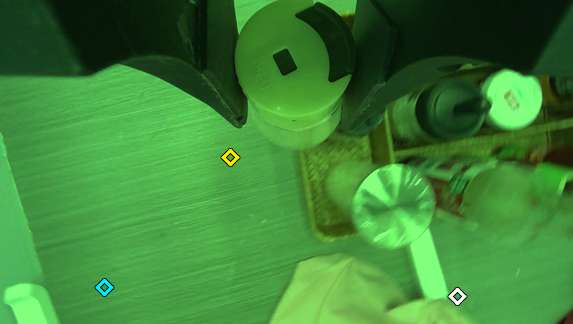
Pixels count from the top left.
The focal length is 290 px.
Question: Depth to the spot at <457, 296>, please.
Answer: Estimated at 41.1 centimetres.

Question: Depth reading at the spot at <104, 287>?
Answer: About 38.0 centimetres from the camera.

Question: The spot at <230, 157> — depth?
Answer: Estimated at 38.1 centimetres.

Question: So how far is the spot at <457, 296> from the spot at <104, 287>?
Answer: They're about 48.4 centimetres apart.

